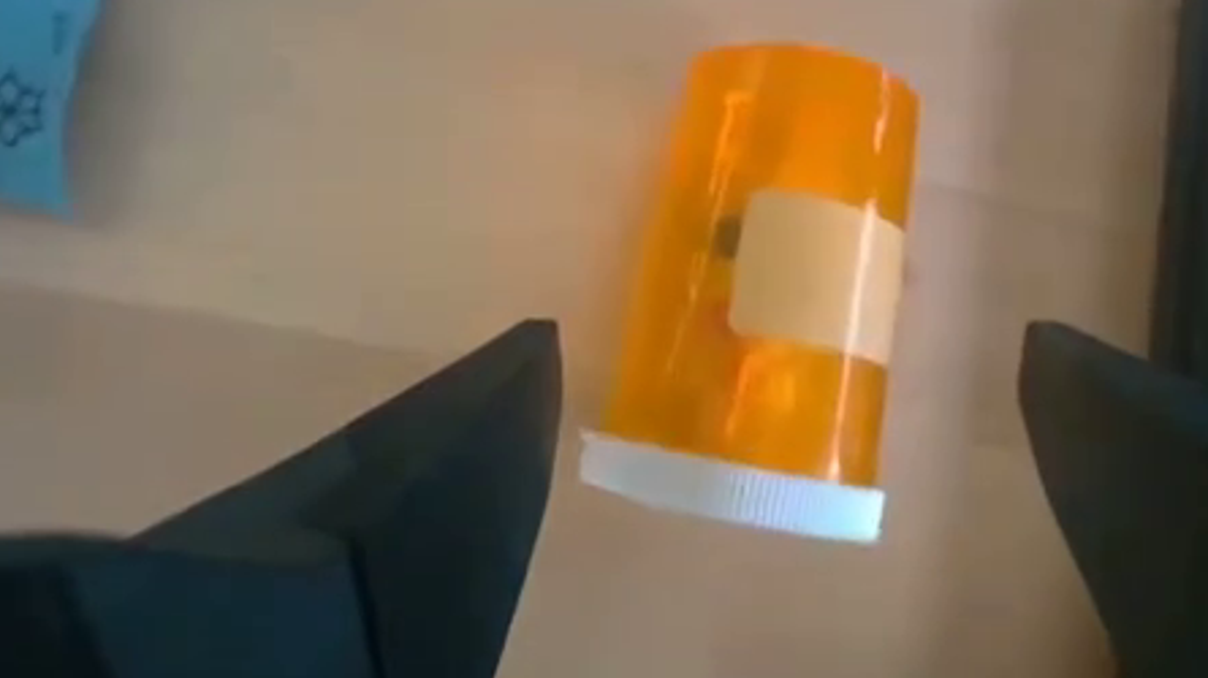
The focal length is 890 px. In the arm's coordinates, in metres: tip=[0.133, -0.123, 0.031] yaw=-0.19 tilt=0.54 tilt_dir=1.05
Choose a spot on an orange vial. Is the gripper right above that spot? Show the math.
Orange vial: pixel (758, 286)
Where the gripper would land: (752, 383)
Gap right in the image ≈ 0.001 m
Gap up in the image ≈ 0.015 m
Image right, in the arm's axes = (cos(yaw), sin(yaw)) = (cos(-0.19), sin(-0.19)) = (0.982, -0.189)
Image up, in the arm's axes = (-sin(yaw), cos(yaw)) = (0.189, 0.982)
Move = gap right × image right + gap up × image up = 0.001 × (0.982, -0.189) + 0.015 × (0.189, 0.982) = (0.004, 0.015) m
New position = tip + move = (0.133, -0.123) + (0.004, 0.015) = (0.137, -0.108) m
Distance to move = √(0.004² + 0.015²) = 0.016 m
Lined up (within 0.02 m)? 0.016 < 0.02, so yes
